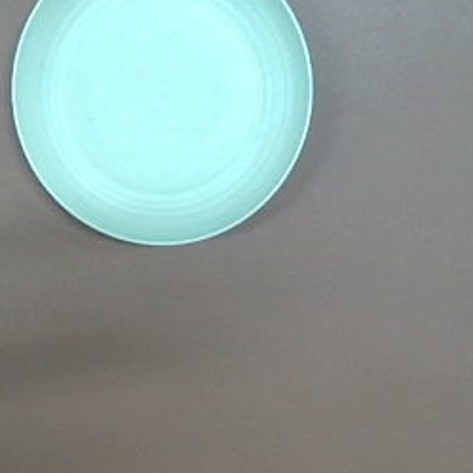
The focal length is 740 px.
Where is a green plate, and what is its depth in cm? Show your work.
Pixel: (162, 90)
Opposite edges: (12, 90), (312, 90)
Apparent span = 312 − 12 = 300 px
True span ≈ 22.5 cm
Distance from the camera = focal length × true span / apparent span = 740 × 22.5 / 300 = 55.5 cm
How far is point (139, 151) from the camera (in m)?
0.57
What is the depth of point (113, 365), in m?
0.62
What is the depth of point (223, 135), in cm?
56.9
